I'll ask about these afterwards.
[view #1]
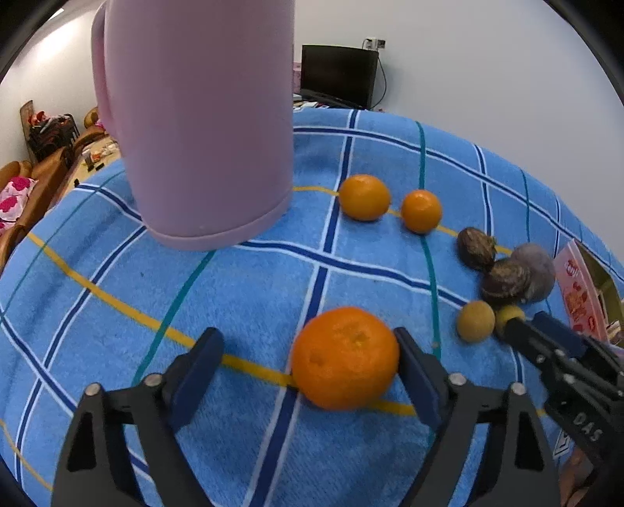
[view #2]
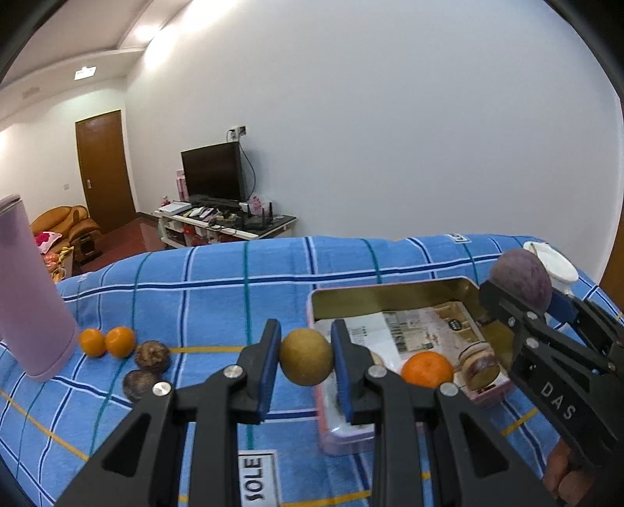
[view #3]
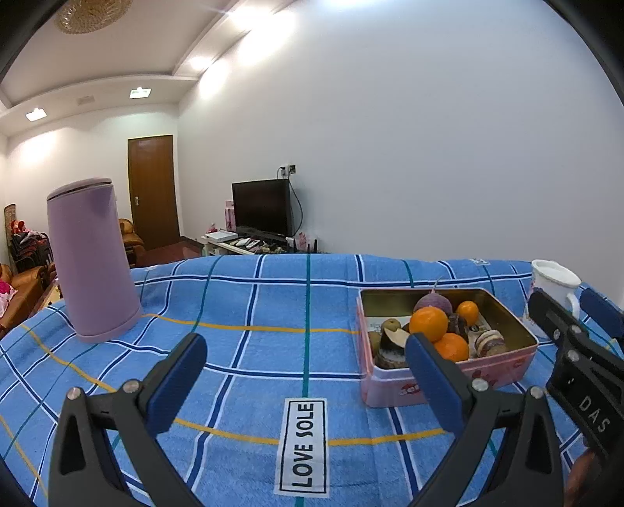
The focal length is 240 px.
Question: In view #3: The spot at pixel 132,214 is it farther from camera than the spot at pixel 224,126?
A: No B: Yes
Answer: B

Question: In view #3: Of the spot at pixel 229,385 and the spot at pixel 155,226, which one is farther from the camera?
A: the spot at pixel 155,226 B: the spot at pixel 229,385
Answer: A

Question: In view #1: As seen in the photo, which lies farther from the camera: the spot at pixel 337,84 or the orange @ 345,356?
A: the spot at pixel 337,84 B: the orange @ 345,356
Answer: A

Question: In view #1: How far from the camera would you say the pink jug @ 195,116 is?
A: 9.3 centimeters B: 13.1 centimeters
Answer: A

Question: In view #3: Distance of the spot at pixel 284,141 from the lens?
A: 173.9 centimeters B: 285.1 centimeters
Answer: A

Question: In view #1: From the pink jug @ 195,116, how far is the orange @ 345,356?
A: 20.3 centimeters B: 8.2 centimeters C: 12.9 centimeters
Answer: C

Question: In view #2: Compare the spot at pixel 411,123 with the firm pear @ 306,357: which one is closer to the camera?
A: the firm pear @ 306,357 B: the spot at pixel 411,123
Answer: A

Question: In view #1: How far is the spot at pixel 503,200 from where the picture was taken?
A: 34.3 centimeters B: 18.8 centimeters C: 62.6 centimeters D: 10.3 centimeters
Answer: B

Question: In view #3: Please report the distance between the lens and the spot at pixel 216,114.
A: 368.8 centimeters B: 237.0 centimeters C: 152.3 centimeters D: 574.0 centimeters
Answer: B

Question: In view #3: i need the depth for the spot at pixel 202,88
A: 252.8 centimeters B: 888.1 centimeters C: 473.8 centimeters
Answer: A

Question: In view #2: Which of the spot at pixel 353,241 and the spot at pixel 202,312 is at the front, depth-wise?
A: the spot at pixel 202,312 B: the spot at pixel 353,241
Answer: A

